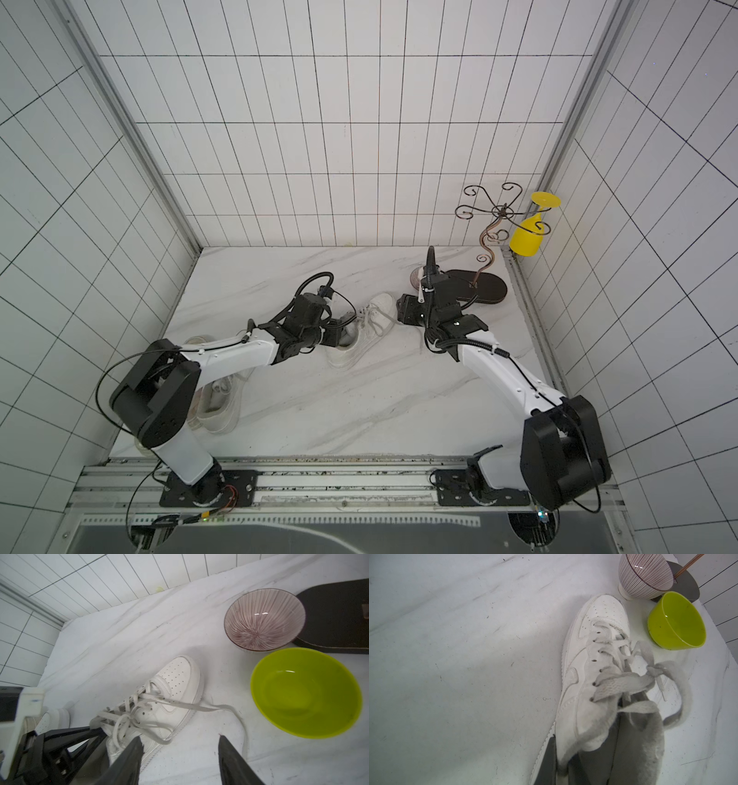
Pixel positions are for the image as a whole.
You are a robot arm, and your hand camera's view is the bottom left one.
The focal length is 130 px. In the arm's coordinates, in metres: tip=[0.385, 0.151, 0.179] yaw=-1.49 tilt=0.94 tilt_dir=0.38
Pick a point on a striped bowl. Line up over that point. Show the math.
Striped bowl: pixel (263, 618)
Spot straight below the gripper: (213, 736)
Error right in the picture ≈ 0.118 m
Error up in the picture ≈ 0.196 m
Picture right, in the arm's axes = (cos(yaw), sin(yaw)) = (cos(-1.49), sin(-1.49)) = (0.081, -0.997)
Picture up, in the arm's axes = (-sin(yaw), cos(yaw)) = (0.997, 0.081)
Move = error right × picture right + error up × picture up = 0.118 × (0.081, -0.997) + 0.196 × (0.997, 0.081) = (0.205, -0.102) m
Target = tip + move = (0.385, 0.151) + (0.205, -0.102) = (0.590, 0.049) m
Distance to move = √(0.205² + (-0.102)²) = 0.229 m
Lined up already (within 0.02 m)? 0.229 ≥ 0.02, so no
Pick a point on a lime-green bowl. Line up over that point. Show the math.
Lime-green bowl: pixel (305, 693)
Spot straight below the gripper: (213, 736)
Error right in the picture ≈ 0.147 m
Error up in the picture ≈ 0.058 m
Picture right, in the arm's axes = (cos(yaw), sin(yaw)) = (cos(-1.49), sin(-1.49)) = (0.081, -0.997)
Picture up, in the arm's axes = (-sin(yaw), cos(yaw)) = (0.997, 0.081)
Move = error right × picture right + error up × picture up = 0.147 × (0.081, -0.997) + 0.058 × (0.997, 0.081) = (0.070, -0.142) m
Target = tip + move = (0.385, 0.151) + (0.070, -0.142) = (0.455, 0.009) m
Distance to move = √(0.070² + (-0.142)²) = 0.158 m
Lined up already (within 0.02 m)? 0.158 ≥ 0.02, so no
